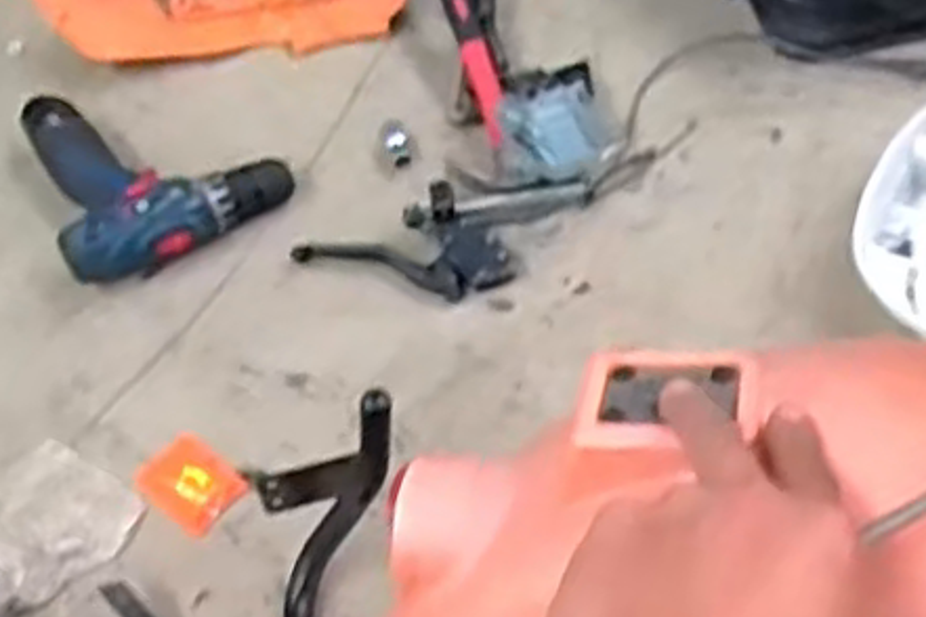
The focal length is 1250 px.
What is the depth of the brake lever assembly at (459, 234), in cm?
94.7
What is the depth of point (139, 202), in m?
0.976
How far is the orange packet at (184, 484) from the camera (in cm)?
87.3
